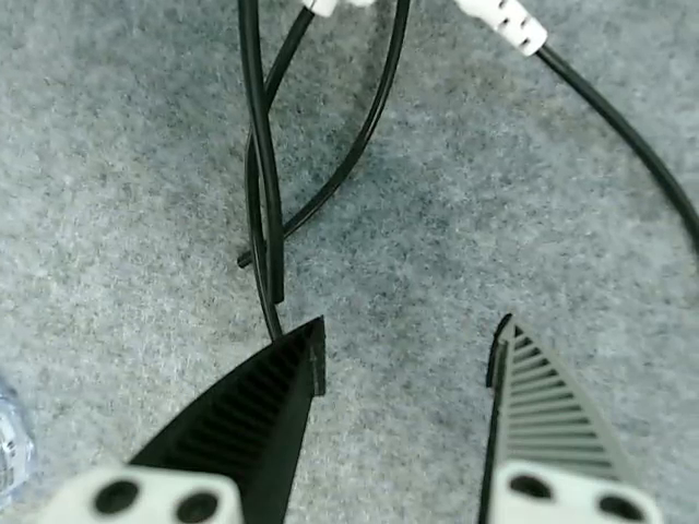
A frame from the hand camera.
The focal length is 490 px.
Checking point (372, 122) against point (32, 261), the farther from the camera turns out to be point (32, 261).
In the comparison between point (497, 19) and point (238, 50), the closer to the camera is point (497, 19).
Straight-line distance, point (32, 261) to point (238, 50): 11 centimetres.
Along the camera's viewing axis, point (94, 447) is 19 centimetres out.
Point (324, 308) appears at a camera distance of 16 centimetres.
